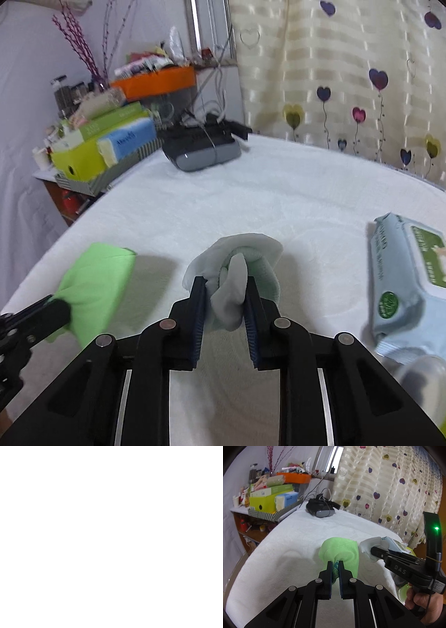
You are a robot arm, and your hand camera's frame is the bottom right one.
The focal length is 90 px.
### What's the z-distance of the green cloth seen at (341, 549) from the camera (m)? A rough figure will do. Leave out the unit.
0.15

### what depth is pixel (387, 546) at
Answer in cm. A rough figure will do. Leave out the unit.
17

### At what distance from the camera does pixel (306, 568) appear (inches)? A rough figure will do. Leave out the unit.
7

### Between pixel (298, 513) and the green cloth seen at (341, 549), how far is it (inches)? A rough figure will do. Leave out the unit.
13

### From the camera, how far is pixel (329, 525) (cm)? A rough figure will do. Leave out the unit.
35

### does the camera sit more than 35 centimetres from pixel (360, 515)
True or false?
True

